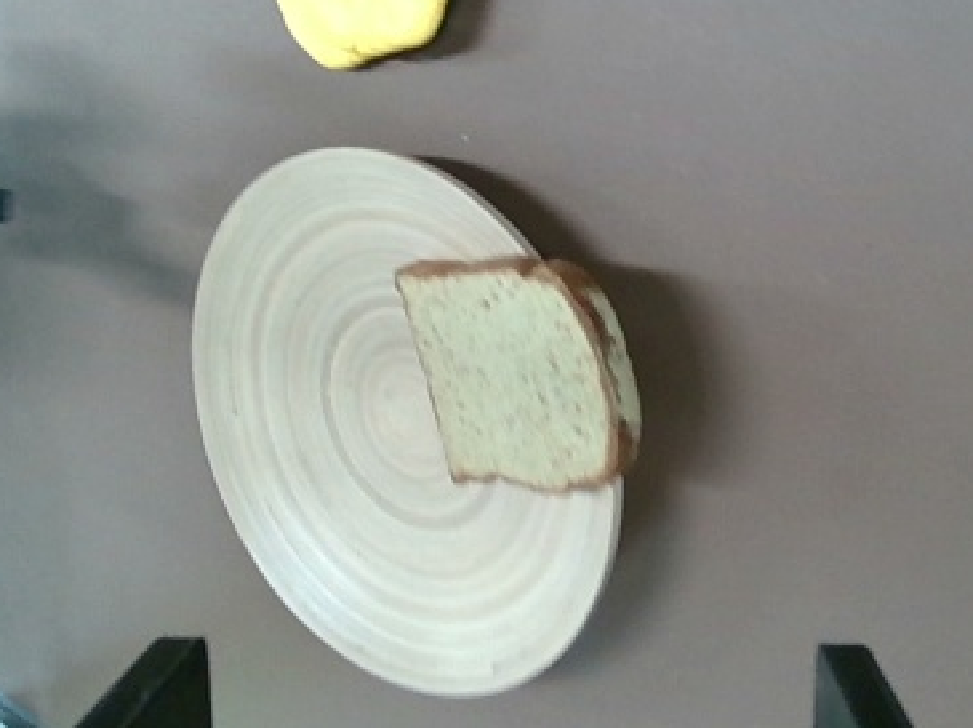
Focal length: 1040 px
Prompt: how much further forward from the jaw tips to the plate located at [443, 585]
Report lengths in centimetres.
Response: 38.7 cm

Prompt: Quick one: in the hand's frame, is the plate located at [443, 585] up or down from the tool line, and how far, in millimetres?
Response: 148 mm down

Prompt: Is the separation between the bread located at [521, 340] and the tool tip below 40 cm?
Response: Yes

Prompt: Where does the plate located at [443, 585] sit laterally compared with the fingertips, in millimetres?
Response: 66 mm to the left

